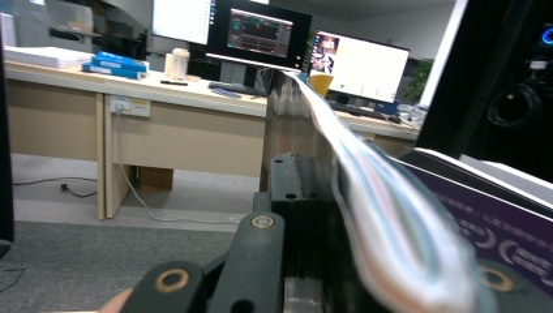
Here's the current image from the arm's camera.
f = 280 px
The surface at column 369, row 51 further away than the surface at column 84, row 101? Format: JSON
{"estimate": true}
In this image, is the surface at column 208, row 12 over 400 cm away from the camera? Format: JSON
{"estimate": false}
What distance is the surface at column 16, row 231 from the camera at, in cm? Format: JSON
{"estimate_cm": 128}
